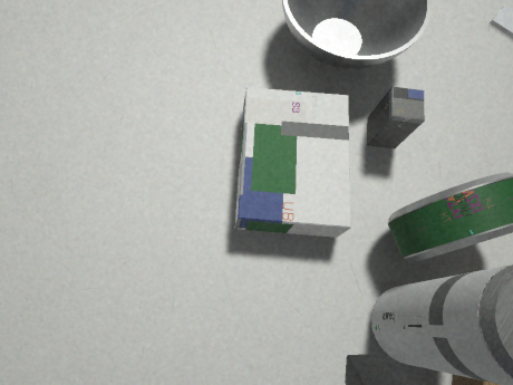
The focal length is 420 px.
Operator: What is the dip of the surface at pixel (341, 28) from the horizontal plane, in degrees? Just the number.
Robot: 0
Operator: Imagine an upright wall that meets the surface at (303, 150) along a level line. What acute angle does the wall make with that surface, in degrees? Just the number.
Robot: 90
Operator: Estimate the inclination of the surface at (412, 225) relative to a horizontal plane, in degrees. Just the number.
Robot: 70
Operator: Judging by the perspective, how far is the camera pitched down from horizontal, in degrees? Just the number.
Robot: 72
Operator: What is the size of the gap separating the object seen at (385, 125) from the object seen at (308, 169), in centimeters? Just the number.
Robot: 2.5
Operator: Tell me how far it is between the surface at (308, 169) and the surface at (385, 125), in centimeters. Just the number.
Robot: 6.8
